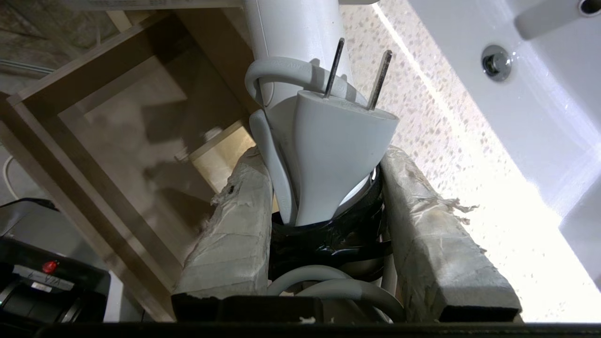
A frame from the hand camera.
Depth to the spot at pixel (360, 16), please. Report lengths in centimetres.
It's 23.3 cm away.
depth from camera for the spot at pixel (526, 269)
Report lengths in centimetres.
Looks like 26.4 cm.
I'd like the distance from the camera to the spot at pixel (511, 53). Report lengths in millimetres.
Close to 443 mm.
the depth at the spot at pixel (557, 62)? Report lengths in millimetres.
439 mm from the camera.
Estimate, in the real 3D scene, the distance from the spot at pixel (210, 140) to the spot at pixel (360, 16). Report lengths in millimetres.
Approximately 506 mm.
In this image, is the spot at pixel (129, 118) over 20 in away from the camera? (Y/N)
Y.
